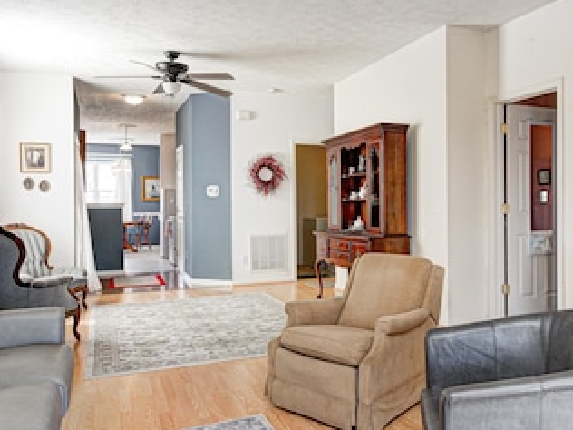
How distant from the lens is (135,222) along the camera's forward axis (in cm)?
1481

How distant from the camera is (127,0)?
14.3 ft

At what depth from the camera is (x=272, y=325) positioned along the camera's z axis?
5400 millimetres

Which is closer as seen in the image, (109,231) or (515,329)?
(515,329)

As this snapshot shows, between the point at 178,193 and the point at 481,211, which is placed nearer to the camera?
the point at 481,211

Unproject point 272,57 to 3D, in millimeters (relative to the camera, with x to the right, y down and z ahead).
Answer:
(-120, -1694, 6018)

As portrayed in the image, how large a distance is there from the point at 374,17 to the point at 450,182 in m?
1.57

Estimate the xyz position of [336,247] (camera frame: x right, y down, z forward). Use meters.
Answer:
(0.58, 0.36, 6.26)

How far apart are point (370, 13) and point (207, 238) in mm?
4476

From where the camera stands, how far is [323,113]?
8.37 meters

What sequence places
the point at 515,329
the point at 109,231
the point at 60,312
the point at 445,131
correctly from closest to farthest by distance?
the point at 515,329, the point at 60,312, the point at 445,131, the point at 109,231

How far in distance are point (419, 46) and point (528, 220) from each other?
196cm

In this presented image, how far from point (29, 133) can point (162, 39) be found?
249 cm

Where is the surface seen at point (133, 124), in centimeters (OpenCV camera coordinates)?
(-298, -181, 1151)

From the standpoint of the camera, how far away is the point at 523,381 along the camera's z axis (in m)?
1.47

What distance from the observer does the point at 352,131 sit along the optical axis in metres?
6.42

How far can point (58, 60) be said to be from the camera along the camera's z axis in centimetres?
629

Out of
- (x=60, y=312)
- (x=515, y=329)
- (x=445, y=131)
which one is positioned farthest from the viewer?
(x=445, y=131)

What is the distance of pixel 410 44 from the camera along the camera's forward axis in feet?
17.8

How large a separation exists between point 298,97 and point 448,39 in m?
3.66

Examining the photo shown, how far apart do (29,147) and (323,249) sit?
11.9ft

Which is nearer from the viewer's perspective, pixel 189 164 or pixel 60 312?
pixel 60 312

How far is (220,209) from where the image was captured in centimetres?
815
